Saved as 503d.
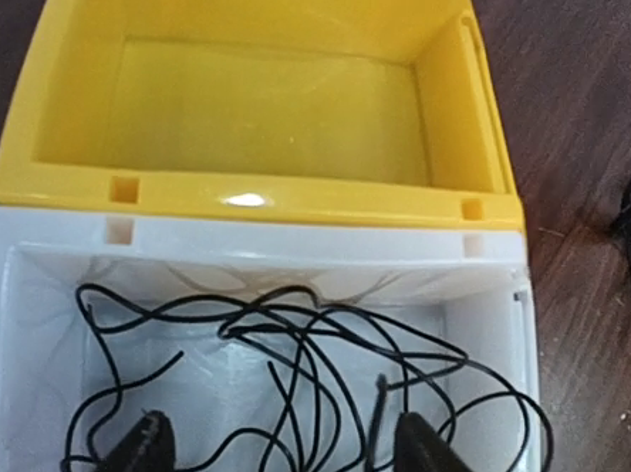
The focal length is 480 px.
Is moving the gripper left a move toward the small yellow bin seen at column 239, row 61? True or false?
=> true
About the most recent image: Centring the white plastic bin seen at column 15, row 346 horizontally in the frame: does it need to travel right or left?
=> right
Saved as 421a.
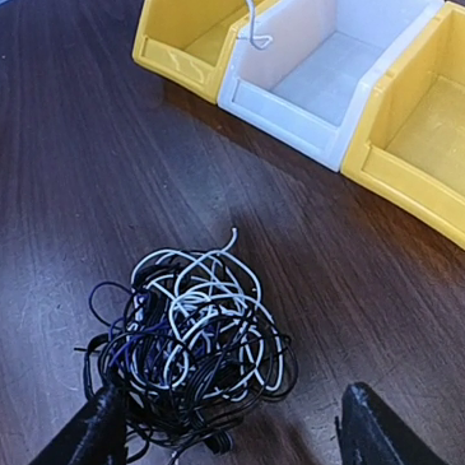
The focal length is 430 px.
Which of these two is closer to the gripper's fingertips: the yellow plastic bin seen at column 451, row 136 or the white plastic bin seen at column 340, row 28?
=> the yellow plastic bin
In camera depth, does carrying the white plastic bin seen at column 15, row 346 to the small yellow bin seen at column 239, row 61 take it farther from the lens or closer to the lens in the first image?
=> farther
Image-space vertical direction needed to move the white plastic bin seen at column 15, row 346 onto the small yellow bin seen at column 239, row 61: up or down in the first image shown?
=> up
